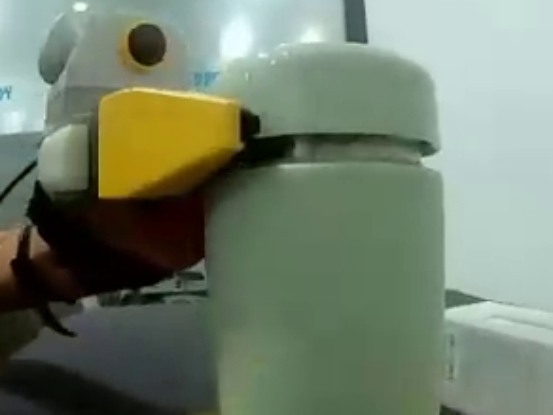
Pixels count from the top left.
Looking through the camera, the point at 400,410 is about 3.0 in away.
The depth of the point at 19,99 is 36.2 in.
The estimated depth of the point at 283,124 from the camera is 3.1 in.
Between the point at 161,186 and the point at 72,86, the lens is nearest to the point at 161,186.
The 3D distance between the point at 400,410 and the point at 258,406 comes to 1.2 in.
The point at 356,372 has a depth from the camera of 2.9 in.
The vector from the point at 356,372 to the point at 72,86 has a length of 6.5 in.
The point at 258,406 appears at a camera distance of 3.1 in.
